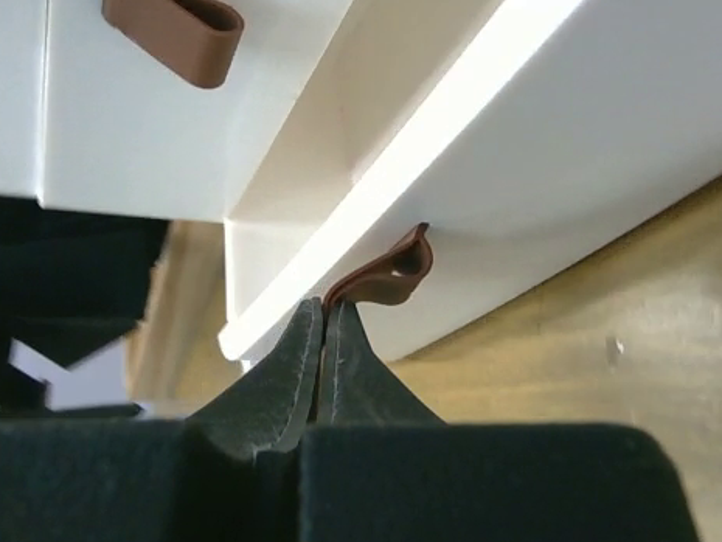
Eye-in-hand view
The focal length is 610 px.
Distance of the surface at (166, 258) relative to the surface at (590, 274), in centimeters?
45.3 centimeters

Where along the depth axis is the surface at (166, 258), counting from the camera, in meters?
0.570 meters

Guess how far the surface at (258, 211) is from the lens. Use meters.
0.281 meters

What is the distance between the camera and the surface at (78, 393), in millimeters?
912 millimeters

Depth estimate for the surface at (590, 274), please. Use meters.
0.195 meters

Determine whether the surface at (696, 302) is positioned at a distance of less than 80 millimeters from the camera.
no

